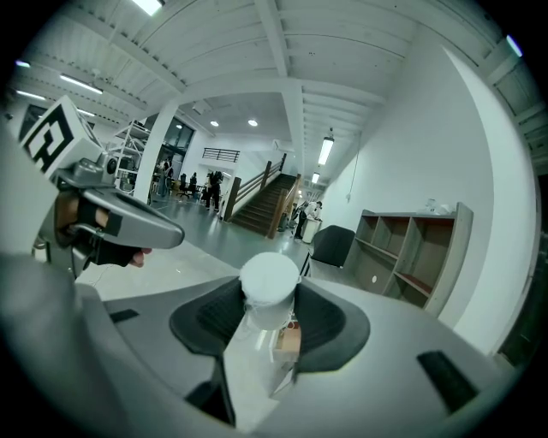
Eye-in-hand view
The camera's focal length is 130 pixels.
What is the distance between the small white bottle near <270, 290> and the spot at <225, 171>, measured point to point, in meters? 6.467 m
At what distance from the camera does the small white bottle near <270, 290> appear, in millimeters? 74 mm
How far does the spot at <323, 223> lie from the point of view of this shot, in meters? 3.682 m
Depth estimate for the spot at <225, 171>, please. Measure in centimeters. 574.9 cm
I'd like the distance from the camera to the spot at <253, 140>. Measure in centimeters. 544.3 cm
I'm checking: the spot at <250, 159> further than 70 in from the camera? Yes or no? Yes
